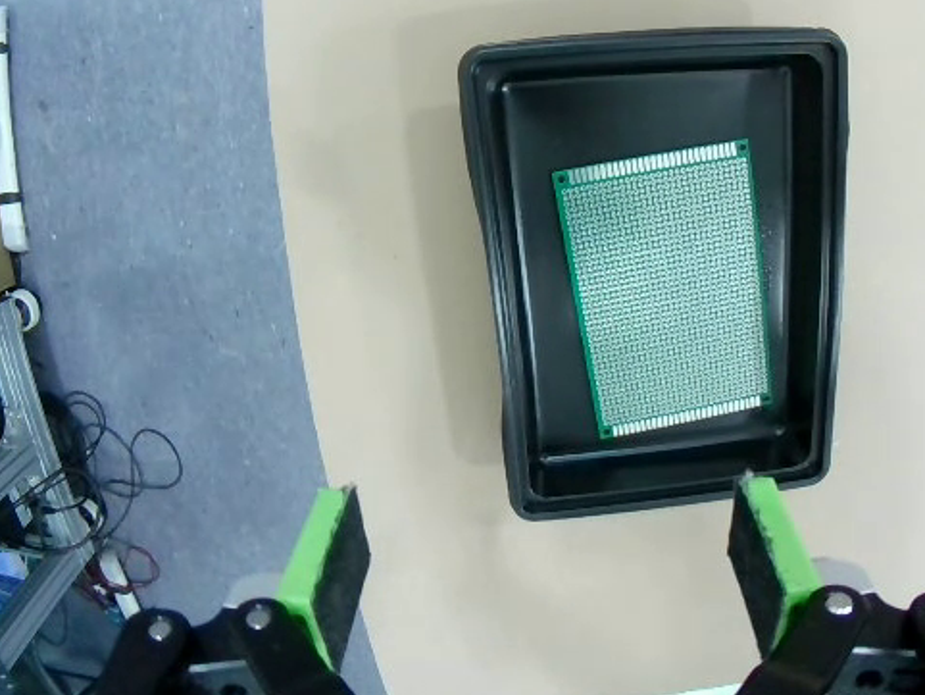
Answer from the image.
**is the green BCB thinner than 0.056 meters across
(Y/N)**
N.

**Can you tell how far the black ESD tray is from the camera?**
0.250 meters.

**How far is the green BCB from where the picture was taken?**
0.283 meters.

